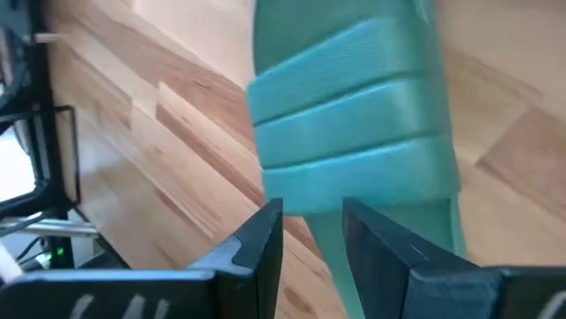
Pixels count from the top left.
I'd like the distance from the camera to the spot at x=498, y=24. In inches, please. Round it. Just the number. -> 5
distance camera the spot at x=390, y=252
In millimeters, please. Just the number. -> 66
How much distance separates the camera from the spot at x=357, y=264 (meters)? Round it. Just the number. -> 0.09
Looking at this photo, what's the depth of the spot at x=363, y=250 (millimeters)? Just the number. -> 83
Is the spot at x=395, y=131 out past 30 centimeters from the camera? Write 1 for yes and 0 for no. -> 0
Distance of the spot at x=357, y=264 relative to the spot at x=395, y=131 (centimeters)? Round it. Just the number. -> 5
